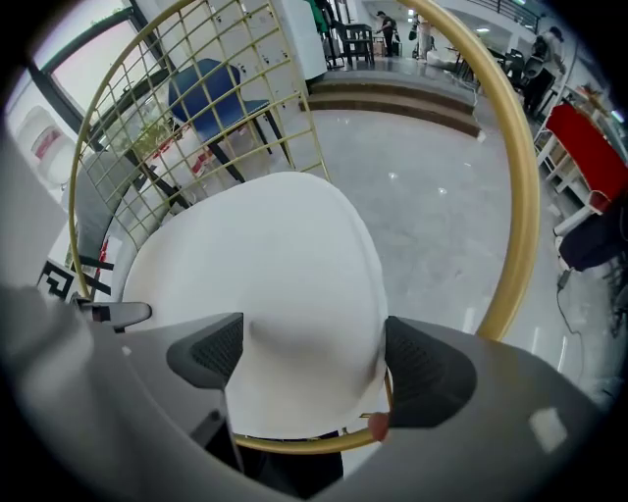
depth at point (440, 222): 52.9 cm
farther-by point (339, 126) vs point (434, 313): 57.5 cm
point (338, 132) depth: 94.6 cm
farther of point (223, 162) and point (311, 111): point (311, 111)
